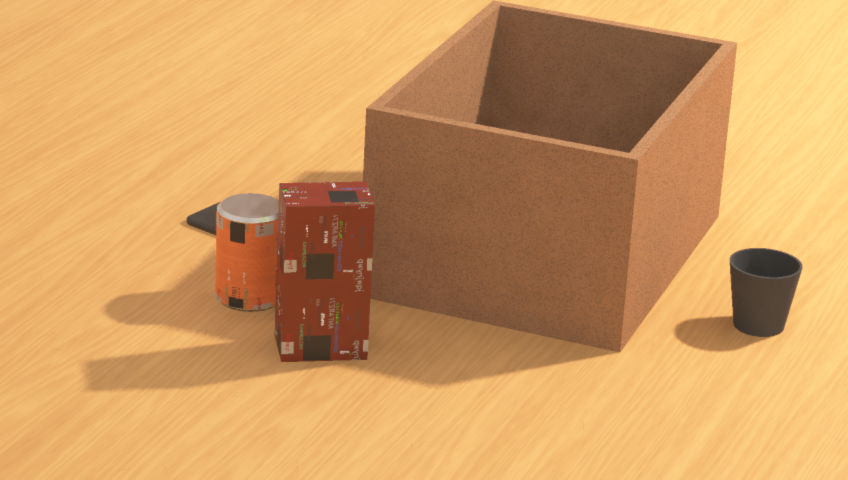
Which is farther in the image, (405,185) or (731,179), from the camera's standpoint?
(731,179)

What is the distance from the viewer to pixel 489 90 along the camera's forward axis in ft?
9.96

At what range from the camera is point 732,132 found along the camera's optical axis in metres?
3.28

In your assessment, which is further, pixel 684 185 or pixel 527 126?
pixel 527 126

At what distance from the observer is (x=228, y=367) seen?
102.44 inches

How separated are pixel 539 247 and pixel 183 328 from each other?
385 mm

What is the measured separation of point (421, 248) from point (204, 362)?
10.83 inches

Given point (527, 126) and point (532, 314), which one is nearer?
point (532, 314)

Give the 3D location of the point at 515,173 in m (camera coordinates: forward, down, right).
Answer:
(2.646, -0.069, 0.095)

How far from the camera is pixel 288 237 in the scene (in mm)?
2561

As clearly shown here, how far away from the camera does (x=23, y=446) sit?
2430 millimetres

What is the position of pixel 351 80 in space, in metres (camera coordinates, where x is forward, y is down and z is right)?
(3.376, -0.212, -0.096)

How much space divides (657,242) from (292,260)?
42.3cm

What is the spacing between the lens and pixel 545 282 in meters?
2.68

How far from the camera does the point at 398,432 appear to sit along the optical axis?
2.49 meters

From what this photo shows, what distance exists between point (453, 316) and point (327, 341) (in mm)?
180

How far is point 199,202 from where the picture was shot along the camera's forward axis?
2.98m
